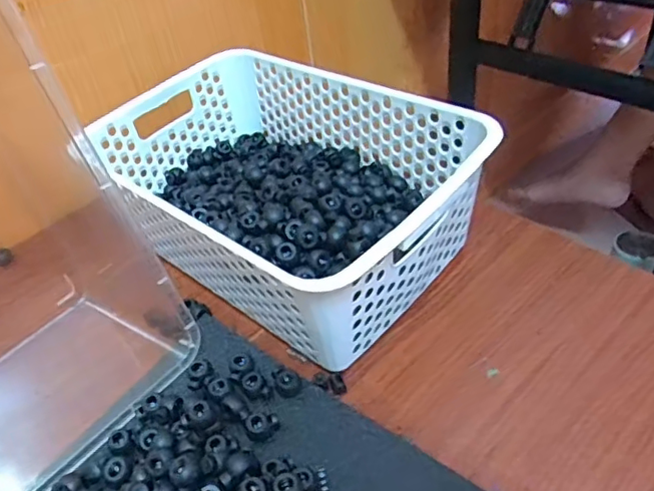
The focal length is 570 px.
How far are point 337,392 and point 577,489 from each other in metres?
0.15

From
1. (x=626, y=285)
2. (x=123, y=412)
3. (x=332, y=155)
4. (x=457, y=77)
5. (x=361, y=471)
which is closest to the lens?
(x=361, y=471)

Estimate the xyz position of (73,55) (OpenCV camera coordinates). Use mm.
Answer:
(-243, -182, 527)

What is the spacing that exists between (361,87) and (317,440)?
283 mm

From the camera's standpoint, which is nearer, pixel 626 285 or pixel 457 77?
pixel 626 285

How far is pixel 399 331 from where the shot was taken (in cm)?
43.5

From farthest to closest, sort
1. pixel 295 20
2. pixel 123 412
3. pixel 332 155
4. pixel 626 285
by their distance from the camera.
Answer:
pixel 295 20
pixel 332 155
pixel 626 285
pixel 123 412

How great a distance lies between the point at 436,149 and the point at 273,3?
31.2 centimetres

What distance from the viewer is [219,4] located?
602mm

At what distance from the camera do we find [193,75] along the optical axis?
54.3cm

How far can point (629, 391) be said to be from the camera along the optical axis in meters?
0.38

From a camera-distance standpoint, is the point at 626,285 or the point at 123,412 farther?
the point at 626,285

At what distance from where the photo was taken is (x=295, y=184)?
455mm

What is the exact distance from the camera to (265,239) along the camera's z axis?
0.40 meters

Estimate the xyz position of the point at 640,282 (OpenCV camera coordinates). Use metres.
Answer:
(0.232, 0.027, 0.438)

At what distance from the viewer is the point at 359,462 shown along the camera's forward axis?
351mm

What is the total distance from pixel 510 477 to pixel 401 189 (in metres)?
0.23

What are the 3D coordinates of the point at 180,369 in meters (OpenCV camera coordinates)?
(-0.106, 0.090, 0.405)

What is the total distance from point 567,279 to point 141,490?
0.34m

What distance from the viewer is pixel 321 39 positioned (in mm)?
723

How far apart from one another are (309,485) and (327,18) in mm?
571

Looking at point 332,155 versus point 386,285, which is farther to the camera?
point 332,155

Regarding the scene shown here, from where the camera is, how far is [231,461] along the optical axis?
1.084 ft
